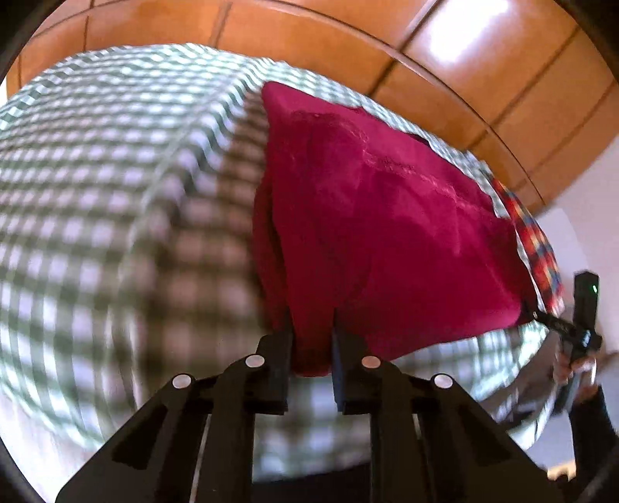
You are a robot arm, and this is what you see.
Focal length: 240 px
The 3D distance between the surface at (294,101) and the surface at (204,227) comes to 17.6 cm.
The camera's distance to the surface at (502,204) comes out to 49.3 cm.
Weighing the surface at (294,101) against the surface at (251,382) for camera distance, the nearer is the surface at (251,382).
The camera's distance to the surface at (341,89) comes out to 36.4 cm.
The camera's distance to the surface at (233,109) comes out to 20.7 cm.
